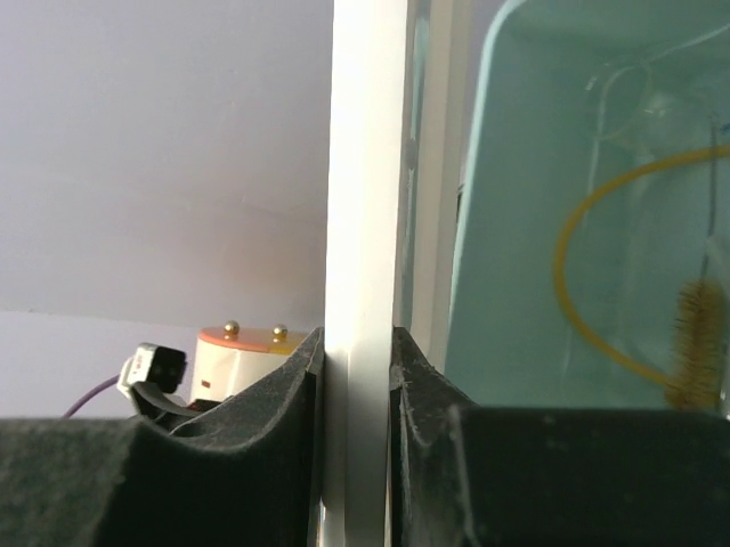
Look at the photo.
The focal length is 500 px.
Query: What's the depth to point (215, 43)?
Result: It's about 0.462 m away.
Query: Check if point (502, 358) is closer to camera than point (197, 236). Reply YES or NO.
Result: YES
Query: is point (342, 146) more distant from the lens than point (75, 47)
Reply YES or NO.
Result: NO
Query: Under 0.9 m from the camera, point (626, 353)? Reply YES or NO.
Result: YES
